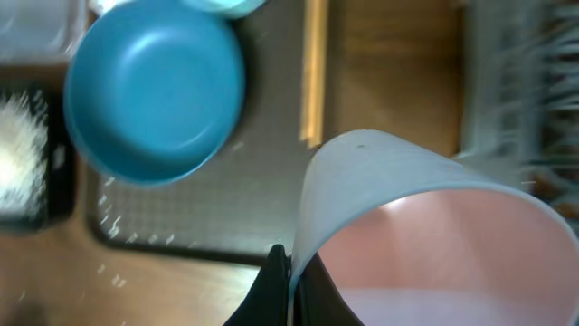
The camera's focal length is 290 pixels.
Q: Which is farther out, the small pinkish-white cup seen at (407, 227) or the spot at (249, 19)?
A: spot at (249, 19)
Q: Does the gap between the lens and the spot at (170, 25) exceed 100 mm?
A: yes
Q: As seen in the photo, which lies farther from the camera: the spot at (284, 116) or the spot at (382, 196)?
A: spot at (284, 116)
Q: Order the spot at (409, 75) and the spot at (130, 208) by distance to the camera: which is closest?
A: spot at (409, 75)
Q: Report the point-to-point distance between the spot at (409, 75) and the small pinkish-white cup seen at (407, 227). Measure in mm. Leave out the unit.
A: 214
